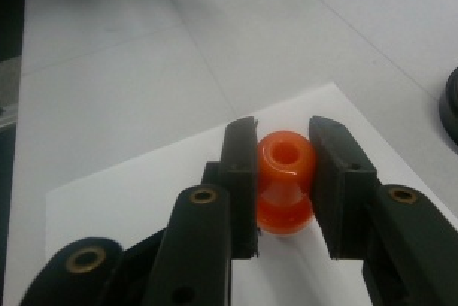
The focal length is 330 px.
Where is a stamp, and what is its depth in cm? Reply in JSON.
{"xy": [282, 181], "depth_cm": 8.8}
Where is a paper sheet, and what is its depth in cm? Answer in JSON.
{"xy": [155, 178], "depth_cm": 14.4}
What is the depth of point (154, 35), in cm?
21.5
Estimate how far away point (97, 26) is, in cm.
22.7
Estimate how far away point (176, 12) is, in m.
0.230
